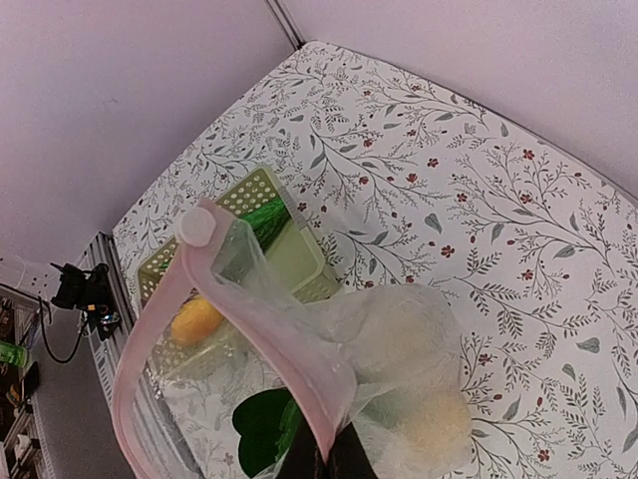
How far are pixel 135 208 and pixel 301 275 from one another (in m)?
0.518

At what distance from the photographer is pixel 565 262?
1.114 ft

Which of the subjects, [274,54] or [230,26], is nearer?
[230,26]

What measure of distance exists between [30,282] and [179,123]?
50.7 cm

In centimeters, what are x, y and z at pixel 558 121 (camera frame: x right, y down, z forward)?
(33.8, -16.4, 38.0)

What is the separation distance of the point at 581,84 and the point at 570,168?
12.5 centimetres

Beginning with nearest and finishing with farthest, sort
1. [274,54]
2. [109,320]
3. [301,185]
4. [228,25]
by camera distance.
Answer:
[301,185]
[109,320]
[228,25]
[274,54]

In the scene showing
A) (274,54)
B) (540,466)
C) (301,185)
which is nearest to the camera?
(540,466)

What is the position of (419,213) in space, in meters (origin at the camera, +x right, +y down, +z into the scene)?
(0.135, -0.033, 0.450)

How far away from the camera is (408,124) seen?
0.524 meters

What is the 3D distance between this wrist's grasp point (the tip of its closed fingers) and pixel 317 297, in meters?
0.346

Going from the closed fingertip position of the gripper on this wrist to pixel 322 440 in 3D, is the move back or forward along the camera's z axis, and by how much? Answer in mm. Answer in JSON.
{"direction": "back", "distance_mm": 24}

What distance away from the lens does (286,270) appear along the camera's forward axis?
1.606 ft

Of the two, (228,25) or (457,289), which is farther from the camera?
(228,25)

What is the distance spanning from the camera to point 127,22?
1.758 feet

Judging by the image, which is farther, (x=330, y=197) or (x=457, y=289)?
(x=330, y=197)

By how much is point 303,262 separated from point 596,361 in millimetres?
408

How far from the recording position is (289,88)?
0.695 meters

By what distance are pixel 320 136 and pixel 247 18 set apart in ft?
1.346

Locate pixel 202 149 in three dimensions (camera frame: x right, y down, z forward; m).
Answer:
(-0.267, -0.201, 0.725)

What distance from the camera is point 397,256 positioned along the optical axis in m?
0.436

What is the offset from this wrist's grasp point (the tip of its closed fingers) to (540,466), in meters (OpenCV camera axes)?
(0.239, 0.197, 0.163)

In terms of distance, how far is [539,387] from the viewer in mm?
297

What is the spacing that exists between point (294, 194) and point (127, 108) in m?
0.469

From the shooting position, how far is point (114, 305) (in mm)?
620

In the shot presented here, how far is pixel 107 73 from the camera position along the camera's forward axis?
57.6 centimetres

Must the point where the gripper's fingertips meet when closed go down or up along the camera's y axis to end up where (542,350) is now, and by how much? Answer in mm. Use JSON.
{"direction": "down", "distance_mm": 76}
